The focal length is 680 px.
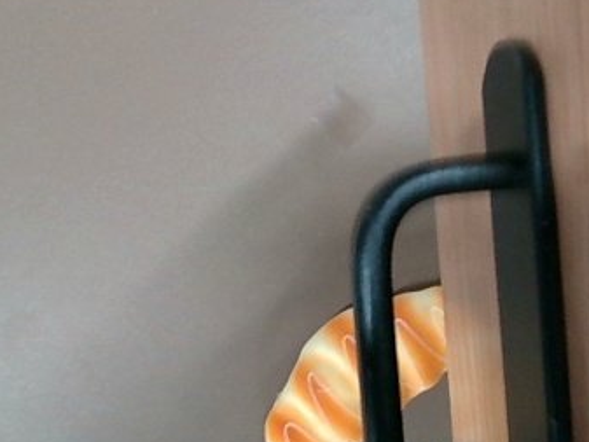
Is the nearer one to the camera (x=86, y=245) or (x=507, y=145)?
(x=507, y=145)

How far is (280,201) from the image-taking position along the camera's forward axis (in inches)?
15.36

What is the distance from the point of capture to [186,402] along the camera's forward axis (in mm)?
399

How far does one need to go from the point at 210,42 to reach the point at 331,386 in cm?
20.4

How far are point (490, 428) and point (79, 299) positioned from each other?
0.281 meters

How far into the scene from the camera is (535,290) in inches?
5.34

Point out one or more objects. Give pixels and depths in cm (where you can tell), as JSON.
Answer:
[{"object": "brown table", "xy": [25, 221], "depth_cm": 39.1}, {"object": "small orange striped bread roll", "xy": [348, 385]}]

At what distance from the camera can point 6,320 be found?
39.5 centimetres

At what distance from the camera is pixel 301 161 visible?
388 millimetres

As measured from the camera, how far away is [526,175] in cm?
13.7

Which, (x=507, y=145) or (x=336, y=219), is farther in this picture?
(x=336, y=219)

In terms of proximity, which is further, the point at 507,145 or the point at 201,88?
the point at 201,88

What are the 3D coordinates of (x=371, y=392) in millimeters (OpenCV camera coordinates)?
(15, 34, 138)

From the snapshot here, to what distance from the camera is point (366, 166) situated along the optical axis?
38.8 centimetres

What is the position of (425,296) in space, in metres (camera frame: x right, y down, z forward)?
(0.070, 0.041, 0.375)

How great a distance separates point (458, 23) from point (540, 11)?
5.3cm

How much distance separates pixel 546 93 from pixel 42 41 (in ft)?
1.078

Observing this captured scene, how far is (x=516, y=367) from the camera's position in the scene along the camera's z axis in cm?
14.9
